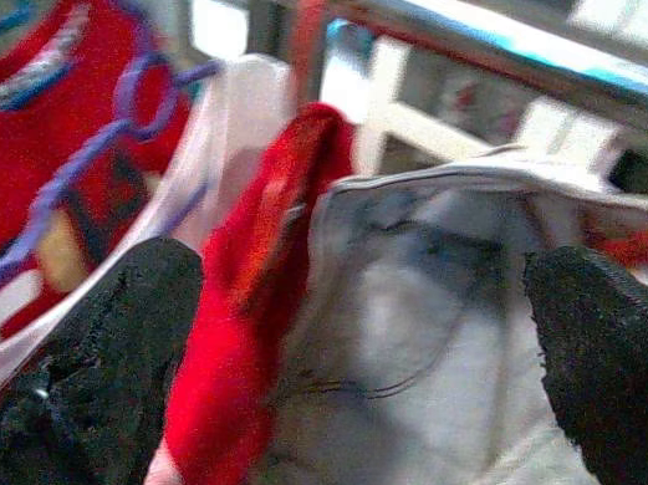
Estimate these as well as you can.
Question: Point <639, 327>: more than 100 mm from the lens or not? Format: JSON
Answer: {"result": false}

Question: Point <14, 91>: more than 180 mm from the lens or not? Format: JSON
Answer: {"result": true}

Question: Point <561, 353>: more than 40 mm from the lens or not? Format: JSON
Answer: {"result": true}

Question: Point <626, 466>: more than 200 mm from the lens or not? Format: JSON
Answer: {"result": false}

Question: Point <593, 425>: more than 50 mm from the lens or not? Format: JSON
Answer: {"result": true}

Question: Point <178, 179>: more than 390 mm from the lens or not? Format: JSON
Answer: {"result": false}

